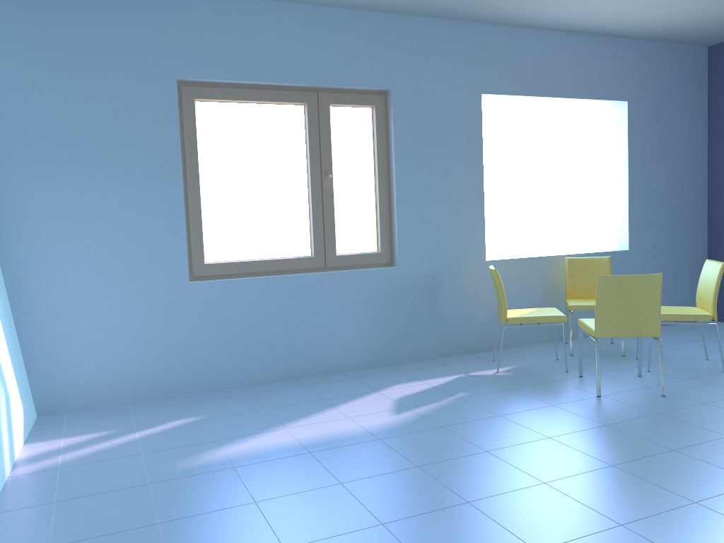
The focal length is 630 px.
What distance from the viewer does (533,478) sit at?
8.23ft

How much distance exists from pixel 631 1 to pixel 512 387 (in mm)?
2799

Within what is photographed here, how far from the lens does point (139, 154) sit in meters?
3.79

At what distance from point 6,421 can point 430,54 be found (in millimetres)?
3527

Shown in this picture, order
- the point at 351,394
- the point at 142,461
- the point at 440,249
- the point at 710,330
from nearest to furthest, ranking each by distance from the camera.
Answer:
the point at 142,461, the point at 351,394, the point at 440,249, the point at 710,330

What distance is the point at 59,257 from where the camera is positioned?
12.0ft

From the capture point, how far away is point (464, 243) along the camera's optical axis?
4.75 m

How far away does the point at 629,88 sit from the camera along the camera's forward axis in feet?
17.5

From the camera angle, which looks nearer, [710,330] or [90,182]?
[90,182]

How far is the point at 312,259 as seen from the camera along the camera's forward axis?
4330mm

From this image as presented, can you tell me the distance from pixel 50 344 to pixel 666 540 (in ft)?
10.7

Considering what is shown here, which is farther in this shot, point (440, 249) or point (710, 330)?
point (710, 330)

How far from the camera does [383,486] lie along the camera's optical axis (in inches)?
98.2

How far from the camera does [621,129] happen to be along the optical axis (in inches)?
213

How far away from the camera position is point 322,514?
227cm

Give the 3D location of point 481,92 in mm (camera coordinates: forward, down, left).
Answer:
(4740, -1355, -906)

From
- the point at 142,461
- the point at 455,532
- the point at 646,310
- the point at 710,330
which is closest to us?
the point at 455,532

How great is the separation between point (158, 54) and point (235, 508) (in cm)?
275

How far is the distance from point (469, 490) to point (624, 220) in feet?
12.4

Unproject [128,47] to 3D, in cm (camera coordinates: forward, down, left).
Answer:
(373, -134, 139)

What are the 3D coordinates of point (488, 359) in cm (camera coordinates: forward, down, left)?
(463, 65, -93)

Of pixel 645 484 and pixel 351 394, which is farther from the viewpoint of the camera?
pixel 351 394

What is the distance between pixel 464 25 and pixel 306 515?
3.72 m
